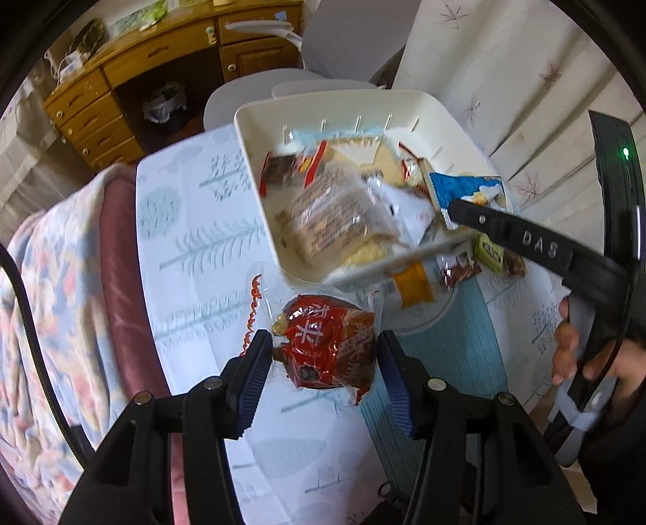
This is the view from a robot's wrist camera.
depth reading for the blue packet located at (464, 188):
171 mm
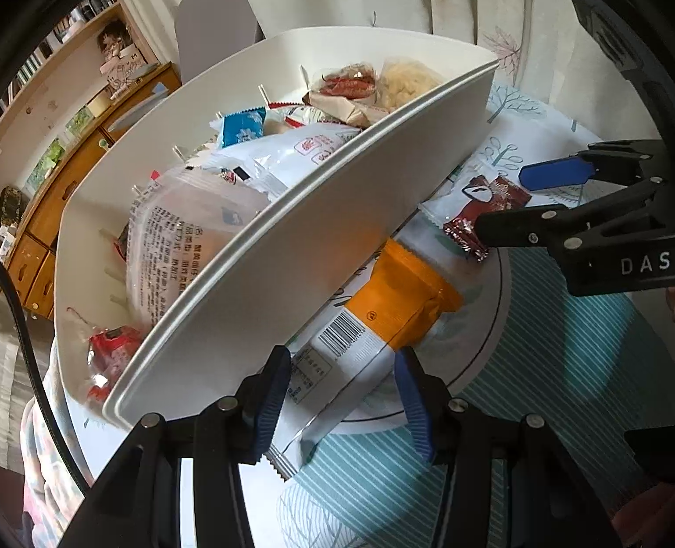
depth reading for the surface at (319, 409):
122 mm
